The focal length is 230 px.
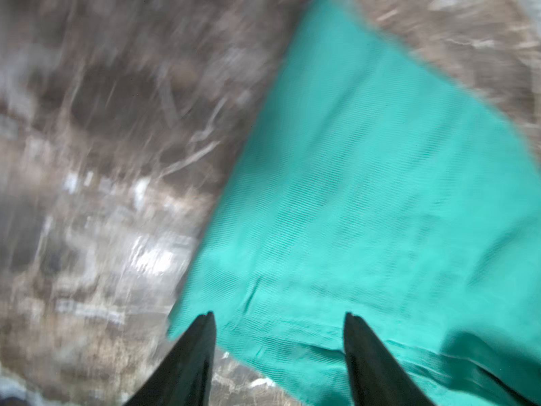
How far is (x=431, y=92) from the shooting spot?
0.189 m

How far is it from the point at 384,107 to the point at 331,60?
0.186 feet

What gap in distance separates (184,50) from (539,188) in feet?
1.260

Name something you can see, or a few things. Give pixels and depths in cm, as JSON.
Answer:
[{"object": "pants", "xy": [386, 193], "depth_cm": 18.8}]

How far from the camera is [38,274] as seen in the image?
17.3cm

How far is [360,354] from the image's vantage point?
0.076m

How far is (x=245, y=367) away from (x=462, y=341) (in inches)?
8.75

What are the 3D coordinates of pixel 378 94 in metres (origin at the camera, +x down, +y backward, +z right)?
(-0.083, -0.178, 0.088)

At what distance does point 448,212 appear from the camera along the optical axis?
0.666ft

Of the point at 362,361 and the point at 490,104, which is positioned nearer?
the point at 362,361

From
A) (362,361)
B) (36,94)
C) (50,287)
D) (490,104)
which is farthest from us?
(490,104)

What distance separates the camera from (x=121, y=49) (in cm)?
15.8

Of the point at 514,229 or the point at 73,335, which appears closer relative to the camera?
the point at 73,335

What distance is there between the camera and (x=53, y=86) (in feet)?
0.511

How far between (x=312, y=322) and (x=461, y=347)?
0.549 ft

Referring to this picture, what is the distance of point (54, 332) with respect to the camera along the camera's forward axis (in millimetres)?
182

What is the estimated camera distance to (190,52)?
0.166m

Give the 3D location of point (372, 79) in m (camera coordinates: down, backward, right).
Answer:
(-0.093, -0.176, 0.083)
